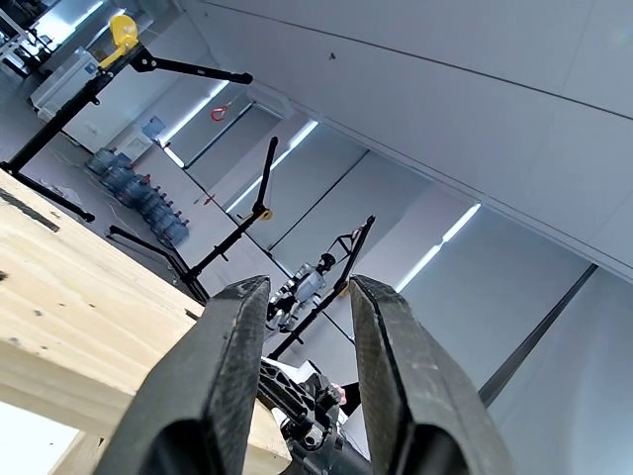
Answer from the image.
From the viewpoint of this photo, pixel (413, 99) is 2.1 m away.
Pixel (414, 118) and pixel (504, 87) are 0.7 m apart.
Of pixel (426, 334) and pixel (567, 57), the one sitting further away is pixel (567, 57).
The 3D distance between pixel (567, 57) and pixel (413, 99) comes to 0.9 m.
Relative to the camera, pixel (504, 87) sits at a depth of 1.6 m.
